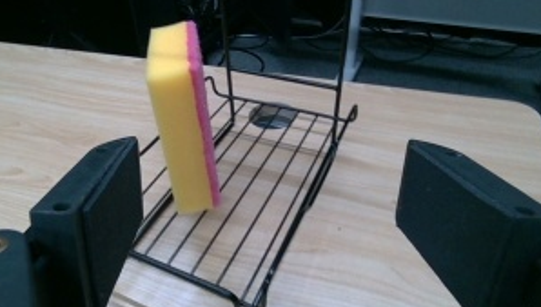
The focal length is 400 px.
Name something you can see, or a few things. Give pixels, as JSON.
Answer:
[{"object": "wire rack", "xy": [262, 206]}]

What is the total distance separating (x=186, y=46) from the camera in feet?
0.73

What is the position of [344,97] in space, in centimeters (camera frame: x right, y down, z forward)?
(7.9, -6.2, 43.9)

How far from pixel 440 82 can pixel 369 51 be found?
1.199ft

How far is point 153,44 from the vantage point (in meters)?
0.23

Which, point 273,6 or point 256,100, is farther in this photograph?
point 273,6

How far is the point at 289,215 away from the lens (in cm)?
31.4

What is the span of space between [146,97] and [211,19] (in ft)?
5.05

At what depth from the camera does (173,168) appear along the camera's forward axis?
9.49 inches

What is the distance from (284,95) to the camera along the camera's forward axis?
44.4cm

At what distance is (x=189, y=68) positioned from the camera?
0.673 feet

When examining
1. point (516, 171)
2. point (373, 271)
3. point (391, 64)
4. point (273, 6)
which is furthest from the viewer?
point (391, 64)

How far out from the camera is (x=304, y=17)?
6.791ft

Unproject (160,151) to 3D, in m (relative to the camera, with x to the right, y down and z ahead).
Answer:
(-0.108, -0.002, 0.379)

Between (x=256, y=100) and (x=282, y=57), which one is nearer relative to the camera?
(x=256, y=100)

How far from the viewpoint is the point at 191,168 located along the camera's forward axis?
0.24 meters

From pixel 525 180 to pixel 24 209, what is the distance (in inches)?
16.57

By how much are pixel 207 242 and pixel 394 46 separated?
5.990ft
